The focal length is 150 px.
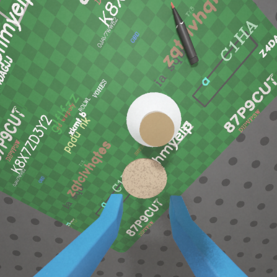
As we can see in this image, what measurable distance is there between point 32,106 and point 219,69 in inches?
13.02

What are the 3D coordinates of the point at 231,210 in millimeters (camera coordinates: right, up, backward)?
(215, -165, -325)

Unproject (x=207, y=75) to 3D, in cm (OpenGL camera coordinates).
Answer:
(12.0, 10.8, -25.3)

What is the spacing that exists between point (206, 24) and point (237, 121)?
0.560 ft

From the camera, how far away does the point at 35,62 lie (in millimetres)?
264

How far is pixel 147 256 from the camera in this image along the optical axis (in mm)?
372

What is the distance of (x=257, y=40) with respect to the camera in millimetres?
235

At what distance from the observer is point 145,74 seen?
258mm

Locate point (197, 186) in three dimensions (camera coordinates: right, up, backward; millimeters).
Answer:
(129, -103, -312)

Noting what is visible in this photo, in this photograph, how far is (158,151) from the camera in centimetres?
29.4

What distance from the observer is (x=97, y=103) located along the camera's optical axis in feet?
0.906

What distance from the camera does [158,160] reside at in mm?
299

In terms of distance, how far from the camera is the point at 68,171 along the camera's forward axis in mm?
315

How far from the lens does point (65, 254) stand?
7.6 cm
